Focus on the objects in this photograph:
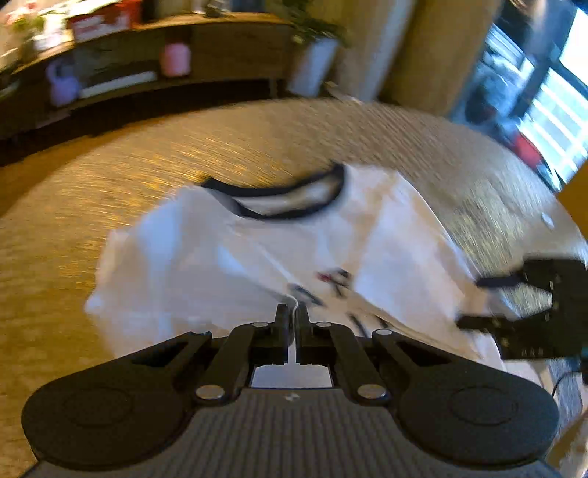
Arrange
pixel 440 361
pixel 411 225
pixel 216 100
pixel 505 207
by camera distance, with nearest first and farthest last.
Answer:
pixel 440 361 → pixel 411 225 → pixel 505 207 → pixel 216 100

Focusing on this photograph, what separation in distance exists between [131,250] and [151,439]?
0.615ft

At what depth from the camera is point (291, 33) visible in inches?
41.26

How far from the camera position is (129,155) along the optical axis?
266mm

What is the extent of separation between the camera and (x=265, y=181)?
274mm

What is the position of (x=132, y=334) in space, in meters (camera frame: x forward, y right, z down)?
(0.162, -0.113, 0.062)

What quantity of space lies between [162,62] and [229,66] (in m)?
0.347

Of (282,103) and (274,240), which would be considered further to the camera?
(282,103)

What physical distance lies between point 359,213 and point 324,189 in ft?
0.144

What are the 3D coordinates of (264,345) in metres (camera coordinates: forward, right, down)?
(0.087, -0.009, 0.034)

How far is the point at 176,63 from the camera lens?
0.999 m

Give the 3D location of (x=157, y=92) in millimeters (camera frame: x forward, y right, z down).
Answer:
(1249, -771, -872)

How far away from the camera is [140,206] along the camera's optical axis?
0.230 meters

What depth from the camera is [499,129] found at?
152.0 centimetres

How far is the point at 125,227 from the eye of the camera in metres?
0.218

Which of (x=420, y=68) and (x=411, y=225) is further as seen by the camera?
(x=420, y=68)

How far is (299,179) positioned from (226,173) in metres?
0.076

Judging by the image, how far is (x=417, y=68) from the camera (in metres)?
1.283

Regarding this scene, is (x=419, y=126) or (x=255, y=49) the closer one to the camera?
(x=419, y=126)

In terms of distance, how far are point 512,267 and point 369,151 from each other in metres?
0.268

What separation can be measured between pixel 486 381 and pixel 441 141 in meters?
0.501

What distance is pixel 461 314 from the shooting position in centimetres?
22.5

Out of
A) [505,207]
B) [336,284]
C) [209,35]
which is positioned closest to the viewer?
[336,284]
